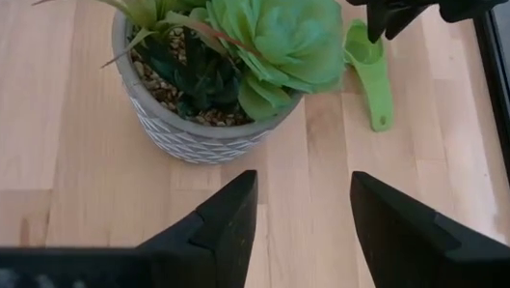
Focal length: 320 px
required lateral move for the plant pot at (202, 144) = left
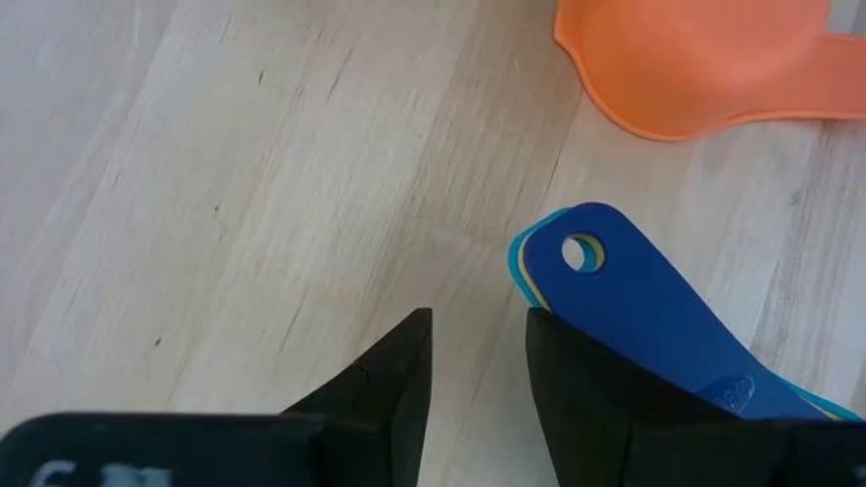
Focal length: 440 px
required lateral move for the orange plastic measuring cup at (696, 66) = right
